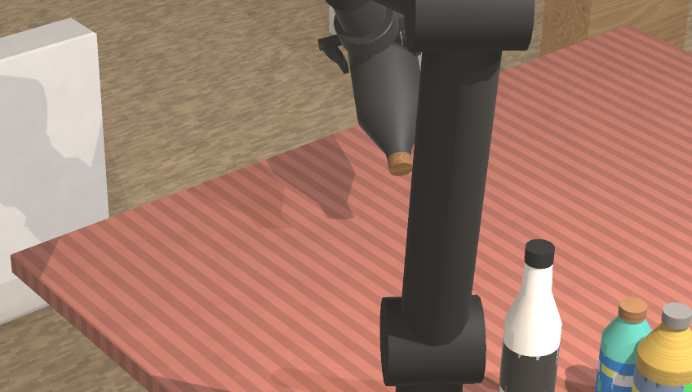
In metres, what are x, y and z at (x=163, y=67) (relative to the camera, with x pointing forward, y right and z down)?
(4.065, -0.462, -0.325)

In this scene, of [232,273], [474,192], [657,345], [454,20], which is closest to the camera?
[454,20]

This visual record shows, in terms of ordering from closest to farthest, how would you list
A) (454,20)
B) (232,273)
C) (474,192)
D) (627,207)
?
(454,20) < (474,192) < (232,273) < (627,207)

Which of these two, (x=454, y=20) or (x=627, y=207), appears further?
(x=627, y=207)

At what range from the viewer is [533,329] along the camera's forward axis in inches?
65.18

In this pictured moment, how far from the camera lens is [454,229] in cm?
144.1

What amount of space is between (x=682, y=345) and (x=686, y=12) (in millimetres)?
1712

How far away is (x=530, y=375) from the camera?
168.1 cm

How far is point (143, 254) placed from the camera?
2036 mm

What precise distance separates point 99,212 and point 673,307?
1.69 m

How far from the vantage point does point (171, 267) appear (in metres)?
2.01

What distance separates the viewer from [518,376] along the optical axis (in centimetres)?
168.6

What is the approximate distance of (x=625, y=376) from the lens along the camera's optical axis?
172.2 cm

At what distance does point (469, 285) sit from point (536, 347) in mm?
185

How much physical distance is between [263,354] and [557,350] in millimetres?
361

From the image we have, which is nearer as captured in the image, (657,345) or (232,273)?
(657,345)

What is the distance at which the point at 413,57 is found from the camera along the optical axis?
201.3cm

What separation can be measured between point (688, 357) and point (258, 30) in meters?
2.75

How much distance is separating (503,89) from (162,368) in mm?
850

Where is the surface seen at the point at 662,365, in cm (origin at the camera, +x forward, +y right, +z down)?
(164.3, 32.4, 17.3)

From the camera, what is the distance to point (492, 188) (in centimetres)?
219.6

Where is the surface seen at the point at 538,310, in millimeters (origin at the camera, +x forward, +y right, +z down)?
(1652, 198, 118)
